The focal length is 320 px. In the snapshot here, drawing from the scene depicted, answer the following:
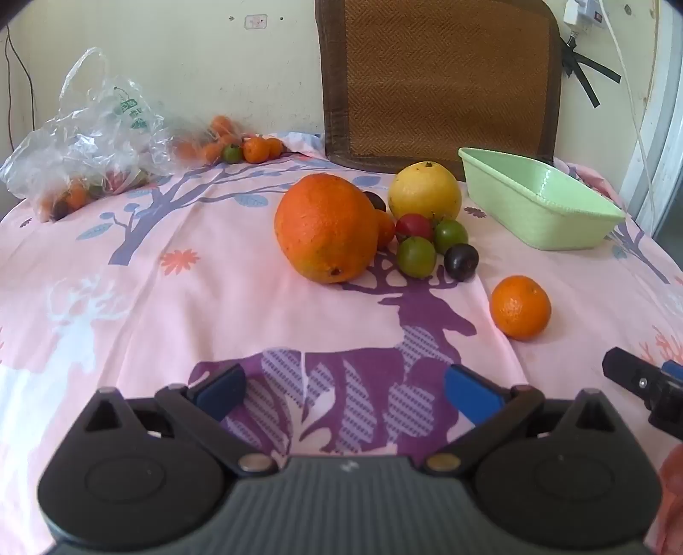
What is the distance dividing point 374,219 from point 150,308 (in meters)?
0.156

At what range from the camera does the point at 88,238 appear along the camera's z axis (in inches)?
9.27

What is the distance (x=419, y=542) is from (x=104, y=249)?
1.000 feet

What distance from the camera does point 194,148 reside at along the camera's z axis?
1.240ft

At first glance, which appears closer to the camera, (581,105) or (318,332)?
(318,332)

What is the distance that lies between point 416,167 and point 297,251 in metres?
0.134

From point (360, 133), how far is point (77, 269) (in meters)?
0.415

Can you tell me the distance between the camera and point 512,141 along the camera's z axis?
433 millimetres

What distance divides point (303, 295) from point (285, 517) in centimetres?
16.0

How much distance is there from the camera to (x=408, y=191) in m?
0.244

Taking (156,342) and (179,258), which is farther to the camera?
(179,258)

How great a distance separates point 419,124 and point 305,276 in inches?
14.38

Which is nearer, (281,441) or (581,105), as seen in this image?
(281,441)

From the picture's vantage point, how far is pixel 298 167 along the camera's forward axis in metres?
0.384

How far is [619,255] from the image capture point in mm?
285

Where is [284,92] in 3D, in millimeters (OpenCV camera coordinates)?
(-98, -306, 408)

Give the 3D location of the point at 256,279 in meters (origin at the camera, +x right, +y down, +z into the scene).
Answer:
(-0.061, -0.009, 0.206)

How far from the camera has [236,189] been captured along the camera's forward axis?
0.315 metres

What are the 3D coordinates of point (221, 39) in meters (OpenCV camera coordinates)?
(-0.192, -0.384, 0.335)

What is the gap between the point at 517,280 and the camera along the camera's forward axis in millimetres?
176

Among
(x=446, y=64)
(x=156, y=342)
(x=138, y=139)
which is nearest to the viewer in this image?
(x=156, y=342)

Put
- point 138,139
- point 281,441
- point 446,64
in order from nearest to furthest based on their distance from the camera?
point 281,441 → point 138,139 → point 446,64

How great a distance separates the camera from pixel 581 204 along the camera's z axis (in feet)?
1.043
